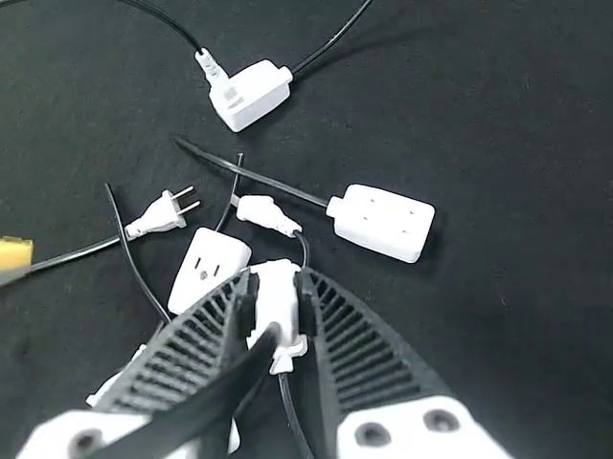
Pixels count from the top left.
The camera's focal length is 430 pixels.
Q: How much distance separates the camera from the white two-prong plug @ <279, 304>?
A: ~0.124 m
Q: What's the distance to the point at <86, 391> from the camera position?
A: ~0.235 m
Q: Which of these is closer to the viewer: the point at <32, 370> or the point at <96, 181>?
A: the point at <32, 370>
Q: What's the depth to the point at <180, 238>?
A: ~0.267 m
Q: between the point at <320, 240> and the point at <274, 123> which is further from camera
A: the point at <274, 123>
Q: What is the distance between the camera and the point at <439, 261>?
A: ~0.234 m
